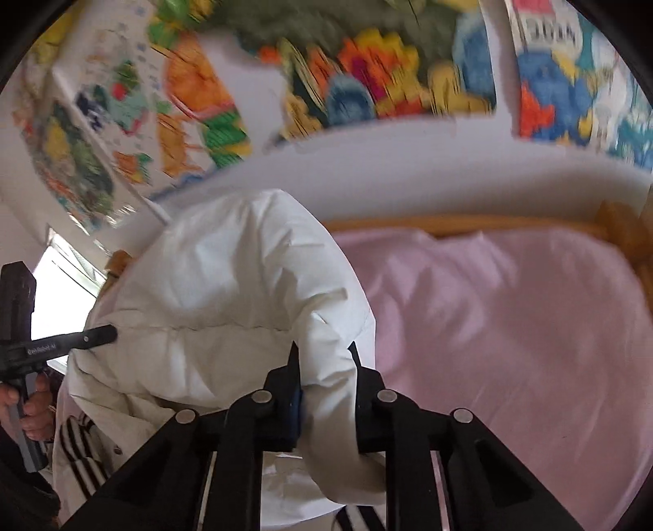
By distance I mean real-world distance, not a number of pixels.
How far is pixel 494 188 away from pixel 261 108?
27.3cm

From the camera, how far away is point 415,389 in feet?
0.61

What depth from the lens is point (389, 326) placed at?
222mm

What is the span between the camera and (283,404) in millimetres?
76

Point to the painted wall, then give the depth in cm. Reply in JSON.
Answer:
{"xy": [367, 82], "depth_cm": 17.3}

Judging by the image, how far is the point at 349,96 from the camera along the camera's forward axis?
190mm

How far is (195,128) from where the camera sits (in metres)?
0.23

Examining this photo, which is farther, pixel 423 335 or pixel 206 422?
pixel 423 335

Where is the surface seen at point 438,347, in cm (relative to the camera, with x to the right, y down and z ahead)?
(9.9, 5.5, 19.3)

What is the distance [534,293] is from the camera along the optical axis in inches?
6.35

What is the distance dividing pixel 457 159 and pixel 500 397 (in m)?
0.23

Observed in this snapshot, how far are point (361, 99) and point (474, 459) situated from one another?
266mm

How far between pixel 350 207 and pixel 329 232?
46 millimetres

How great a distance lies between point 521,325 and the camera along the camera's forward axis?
0.524 ft

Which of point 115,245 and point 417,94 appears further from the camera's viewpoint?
point 115,245

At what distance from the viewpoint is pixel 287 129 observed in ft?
0.77

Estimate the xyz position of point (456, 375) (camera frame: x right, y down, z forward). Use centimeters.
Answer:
(11.0, 7.5, 17.5)

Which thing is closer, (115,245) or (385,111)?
(385,111)
